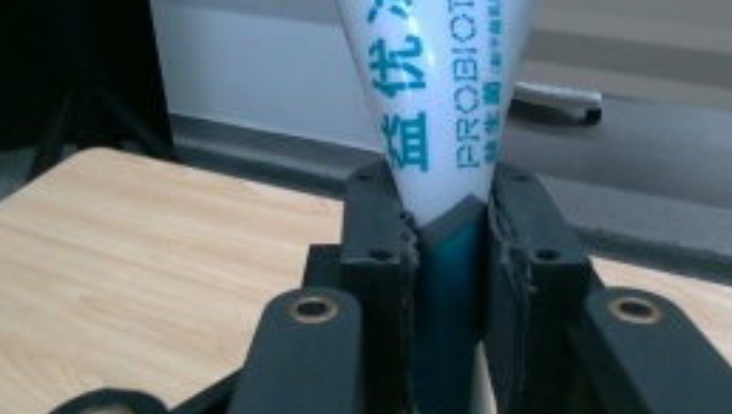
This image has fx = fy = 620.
The image puts the surface at 580,293 at a depth of 7 centimeters.
The image puts the surface at 648,304 at a depth of 7 centimeters.
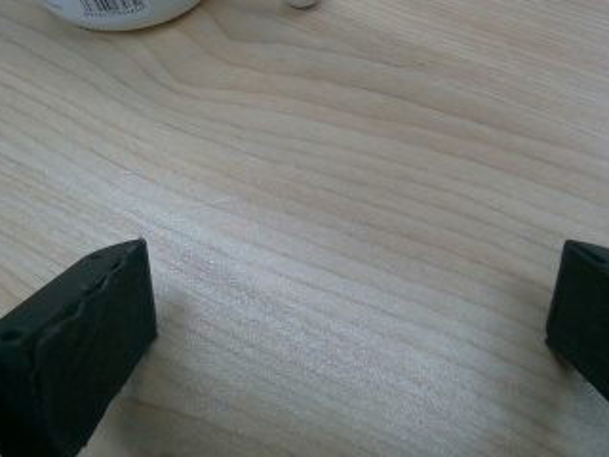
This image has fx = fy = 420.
The image puts the surface at 56,261 at a depth of 11 centimeters.
The image puts the surface at 333,204 at a depth of 11 centimeters.
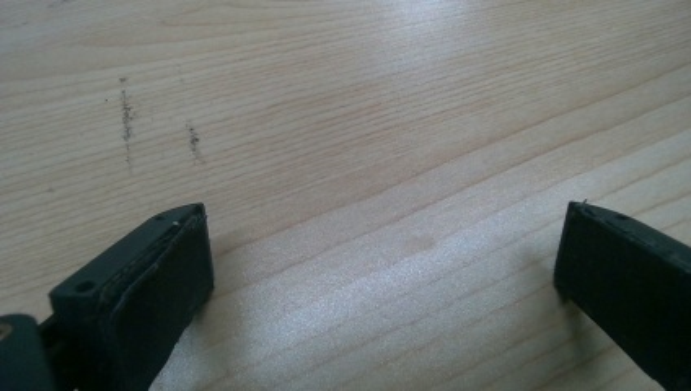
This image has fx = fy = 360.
The image puts the surface at 178,152 at a depth of 12 centimeters.
The image puts the surface at 506,284 at a depth of 10 centimeters.
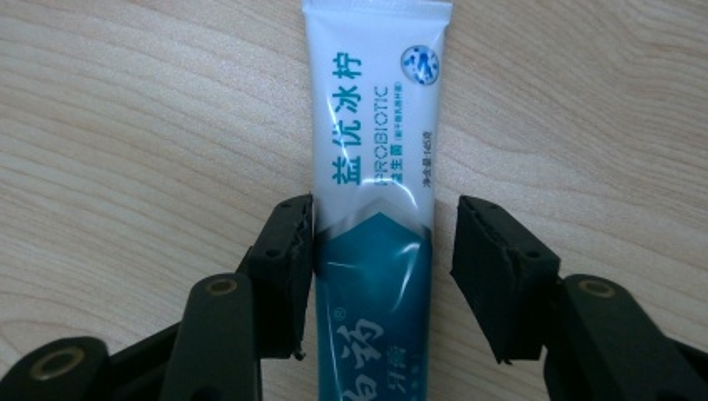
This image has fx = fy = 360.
The image puts the surface at 35,179 at a depth of 12 centimeters.
The image puts the surface at 144,348 at a depth of 6 centimeters.
